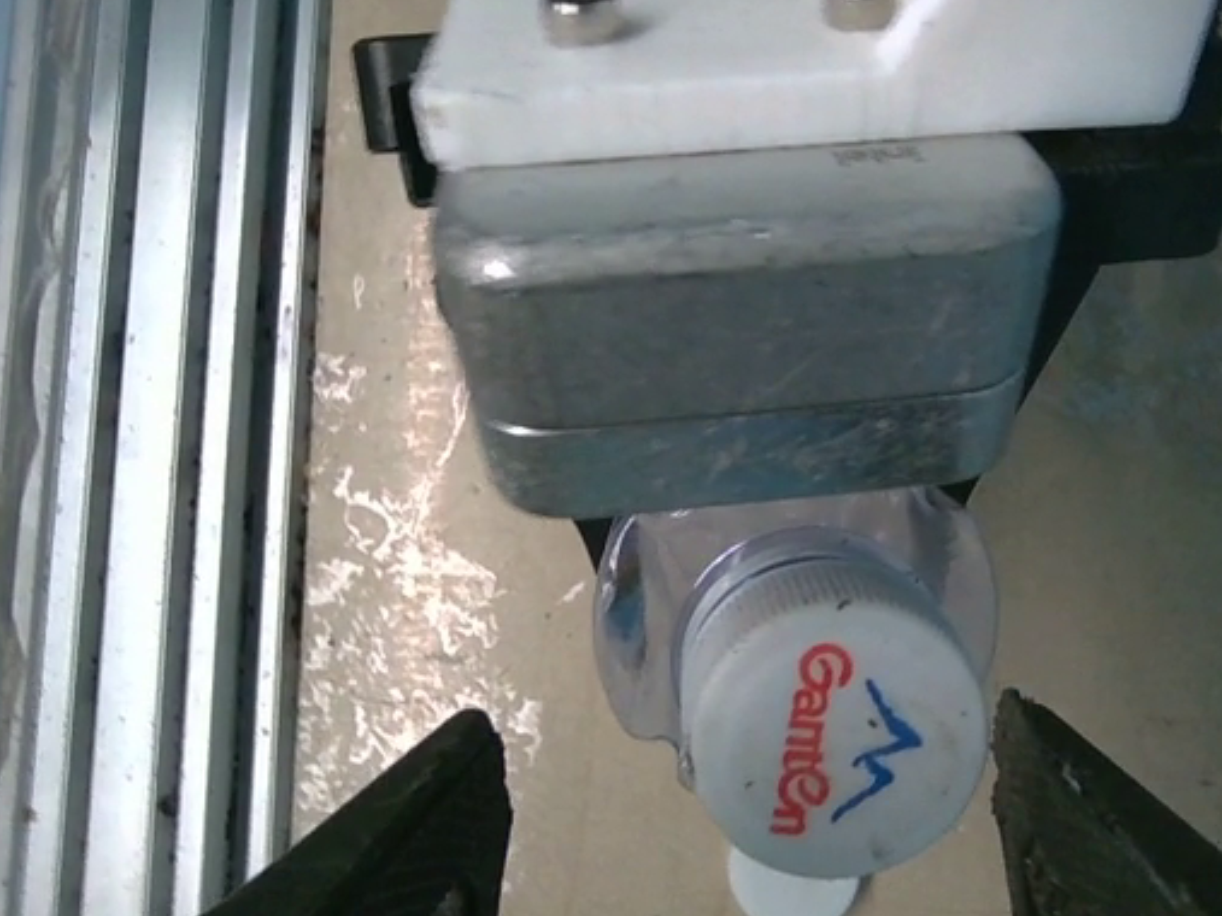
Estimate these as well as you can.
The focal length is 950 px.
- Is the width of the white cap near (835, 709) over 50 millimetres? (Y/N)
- N
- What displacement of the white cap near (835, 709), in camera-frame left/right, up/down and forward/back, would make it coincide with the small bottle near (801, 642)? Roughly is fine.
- left 3 millimetres, up 7 millimetres, back 1 millimetre
